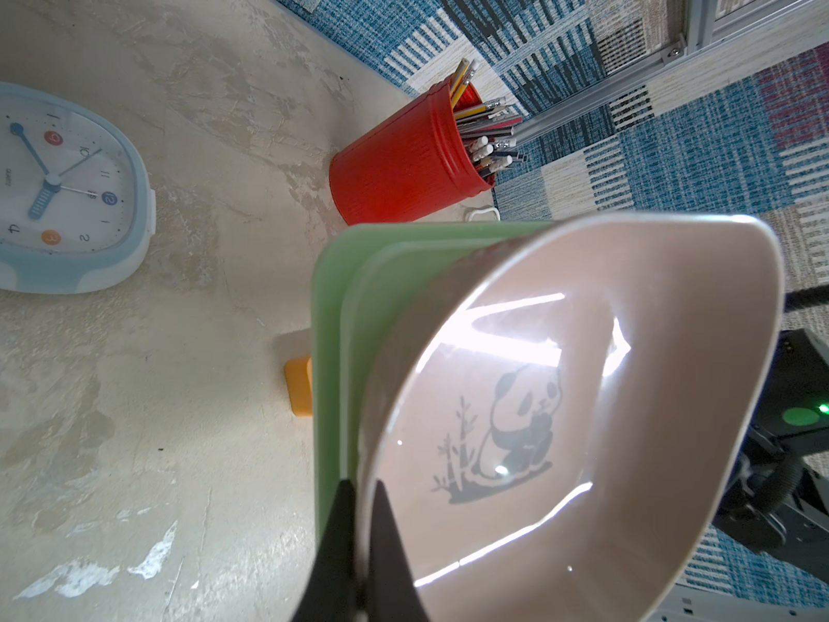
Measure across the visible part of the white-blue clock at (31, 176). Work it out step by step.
Physical size: about 10.0 cm
Opposite edges: (23, 292), (38, 91)
Size in pixels = sqrt((38 - 23)^2 + (292 - 91)^2) = 202 px
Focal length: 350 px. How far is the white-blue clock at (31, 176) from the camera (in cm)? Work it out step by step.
Depth = focal length * physical size / size in pixels = 350 * 10.0 / 202 = 17.3 cm
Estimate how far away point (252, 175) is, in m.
0.318
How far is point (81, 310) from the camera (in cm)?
20.7
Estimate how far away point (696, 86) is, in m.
0.645
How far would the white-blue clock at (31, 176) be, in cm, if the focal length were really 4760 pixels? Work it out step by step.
Depth = focal length * physical size / size in pixels = 4760 * 10.0 / 202 = 235.6 cm
